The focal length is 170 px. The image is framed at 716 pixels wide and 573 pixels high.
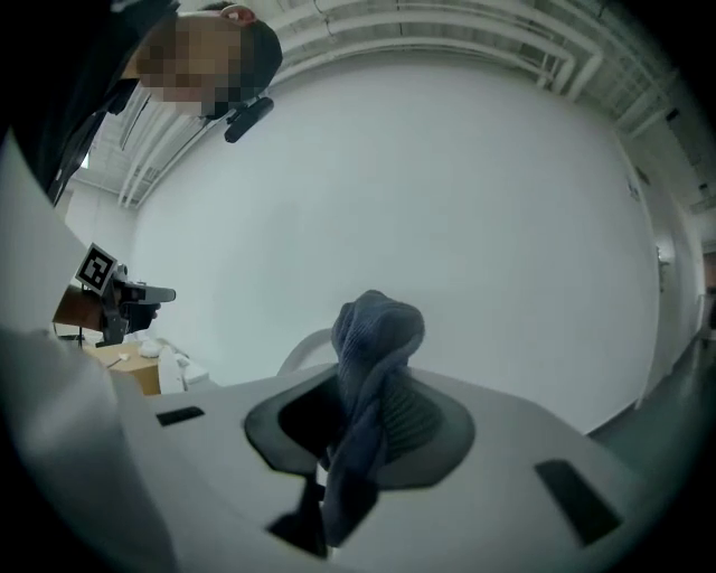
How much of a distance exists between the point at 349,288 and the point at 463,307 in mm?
354

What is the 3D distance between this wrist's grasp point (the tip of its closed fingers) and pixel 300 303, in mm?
502

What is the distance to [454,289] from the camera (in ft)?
1.520

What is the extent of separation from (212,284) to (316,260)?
62.0 centimetres

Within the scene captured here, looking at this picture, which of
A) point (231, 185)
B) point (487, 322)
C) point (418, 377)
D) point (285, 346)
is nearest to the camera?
point (418, 377)

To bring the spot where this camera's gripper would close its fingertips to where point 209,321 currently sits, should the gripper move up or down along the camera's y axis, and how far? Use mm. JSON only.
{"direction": "down", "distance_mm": 150}

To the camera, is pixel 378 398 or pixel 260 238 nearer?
pixel 378 398

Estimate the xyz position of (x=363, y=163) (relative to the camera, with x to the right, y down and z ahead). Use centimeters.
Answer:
(0.5, -44.6, 55.7)

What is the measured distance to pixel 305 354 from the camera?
0.490 metres

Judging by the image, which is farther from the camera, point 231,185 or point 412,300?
point 231,185

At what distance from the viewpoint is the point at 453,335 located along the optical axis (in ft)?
1.486

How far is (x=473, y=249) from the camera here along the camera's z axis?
45.8cm

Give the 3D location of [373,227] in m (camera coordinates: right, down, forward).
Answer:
(0.037, -0.177, 0.529)

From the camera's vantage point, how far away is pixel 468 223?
46.7cm

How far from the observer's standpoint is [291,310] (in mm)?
570

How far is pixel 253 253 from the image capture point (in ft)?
2.071

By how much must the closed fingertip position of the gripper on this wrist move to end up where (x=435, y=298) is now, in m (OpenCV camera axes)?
(0.227, -0.006, 0.367)

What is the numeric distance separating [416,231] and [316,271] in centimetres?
35.4

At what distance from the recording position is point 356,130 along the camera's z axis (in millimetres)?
579

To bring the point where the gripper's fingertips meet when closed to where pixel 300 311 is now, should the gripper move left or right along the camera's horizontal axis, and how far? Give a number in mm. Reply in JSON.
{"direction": "left", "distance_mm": 206}

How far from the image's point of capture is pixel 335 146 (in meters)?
0.593

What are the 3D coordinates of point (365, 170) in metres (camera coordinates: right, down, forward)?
(0.014, -0.411, 0.553)

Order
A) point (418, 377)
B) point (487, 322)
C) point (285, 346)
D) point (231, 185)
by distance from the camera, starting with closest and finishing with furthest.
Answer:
1. point (418, 377)
2. point (487, 322)
3. point (285, 346)
4. point (231, 185)

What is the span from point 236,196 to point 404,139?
842 mm

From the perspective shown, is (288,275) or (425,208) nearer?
(425,208)

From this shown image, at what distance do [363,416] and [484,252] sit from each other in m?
0.555

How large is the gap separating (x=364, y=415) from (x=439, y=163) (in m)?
0.706
